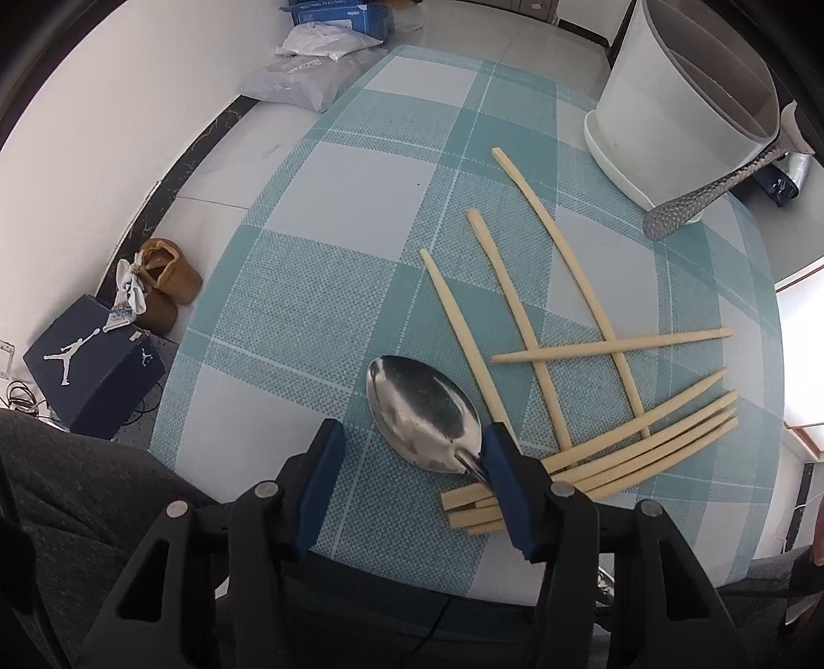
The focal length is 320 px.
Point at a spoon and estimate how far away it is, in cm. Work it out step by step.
Pixel: (425, 417)
Edge pixels: (401, 455), (461, 390)
Size in the image = √((461 − 401)² + (455 − 390)²) = 88 px
Physical size ≈ 3.2 cm
Depth = focal length × physical size ÷ size in the image = 320 × 3.2 ÷ 88 = 11.6 cm
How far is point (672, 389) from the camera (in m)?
0.129
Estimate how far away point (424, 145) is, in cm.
16.0
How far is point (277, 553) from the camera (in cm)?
5.8
